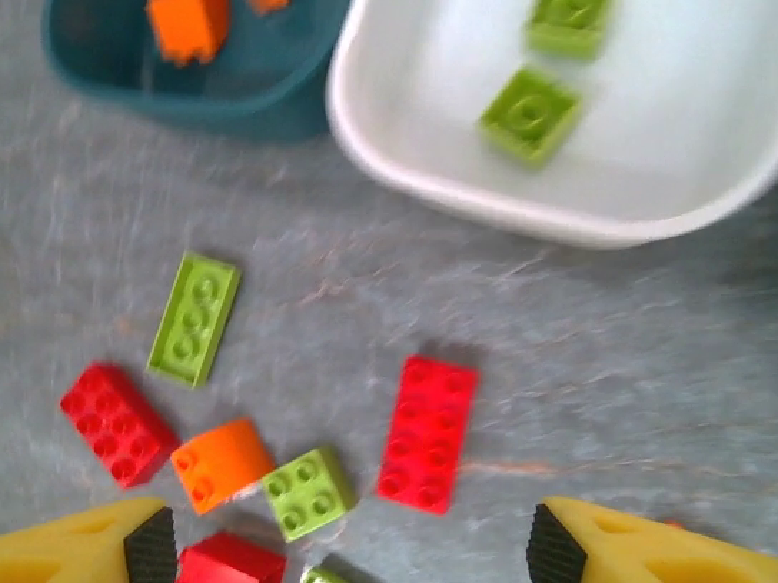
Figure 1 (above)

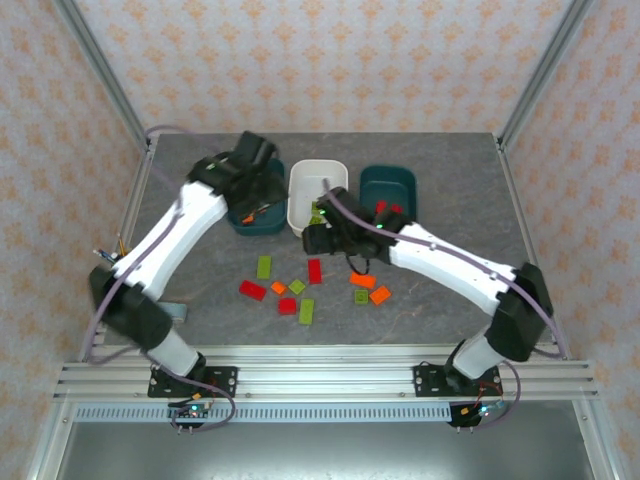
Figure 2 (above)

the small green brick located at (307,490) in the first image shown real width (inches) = 1.5
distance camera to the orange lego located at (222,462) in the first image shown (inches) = 10.3
